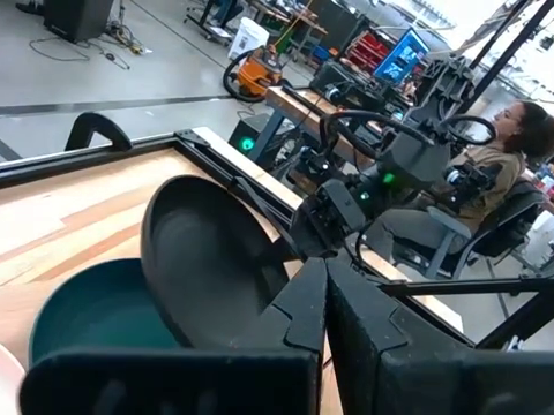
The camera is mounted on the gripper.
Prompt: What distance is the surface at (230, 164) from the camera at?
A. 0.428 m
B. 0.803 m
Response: B.

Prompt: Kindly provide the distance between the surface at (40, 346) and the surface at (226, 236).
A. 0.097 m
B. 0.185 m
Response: B.

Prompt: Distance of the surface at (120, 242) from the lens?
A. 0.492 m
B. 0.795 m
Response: A.

